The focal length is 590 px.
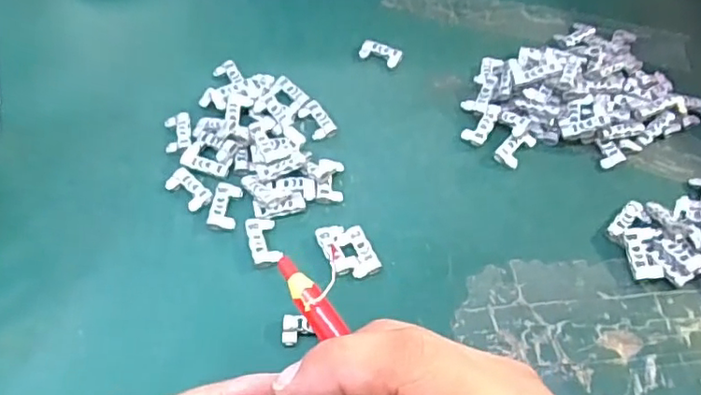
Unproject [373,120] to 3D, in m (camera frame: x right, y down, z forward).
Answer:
(0.016, -0.052, 0.402)

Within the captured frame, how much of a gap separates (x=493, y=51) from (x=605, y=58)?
0.08 m

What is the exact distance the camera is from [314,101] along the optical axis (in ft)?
1.32

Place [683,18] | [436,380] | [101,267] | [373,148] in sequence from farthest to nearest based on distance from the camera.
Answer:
[683,18] > [373,148] > [101,267] > [436,380]

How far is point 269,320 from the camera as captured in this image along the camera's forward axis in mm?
313

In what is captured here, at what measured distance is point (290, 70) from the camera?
16.77 inches

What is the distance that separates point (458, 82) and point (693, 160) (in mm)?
161

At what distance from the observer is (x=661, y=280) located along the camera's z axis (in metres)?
0.33

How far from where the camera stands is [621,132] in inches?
15.03

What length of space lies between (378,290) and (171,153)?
0.16 metres

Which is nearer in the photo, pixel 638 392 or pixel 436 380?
pixel 436 380

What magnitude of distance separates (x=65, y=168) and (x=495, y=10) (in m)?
0.34

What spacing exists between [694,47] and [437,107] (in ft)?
0.69

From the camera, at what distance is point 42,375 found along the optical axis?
0.30 m

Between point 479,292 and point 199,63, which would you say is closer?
point 479,292

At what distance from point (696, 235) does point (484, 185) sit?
0.398 feet

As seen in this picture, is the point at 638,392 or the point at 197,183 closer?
the point at 638,392

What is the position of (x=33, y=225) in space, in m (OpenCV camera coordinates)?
(-0.189, 0.016, 0.354)

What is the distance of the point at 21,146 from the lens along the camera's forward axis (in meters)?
0.39

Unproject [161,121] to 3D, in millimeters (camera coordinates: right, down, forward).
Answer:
(-127, -51, 398)

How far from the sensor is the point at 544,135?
388 millimetres

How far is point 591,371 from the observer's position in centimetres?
30.2

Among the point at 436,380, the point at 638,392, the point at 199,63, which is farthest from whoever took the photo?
the point at 199,63
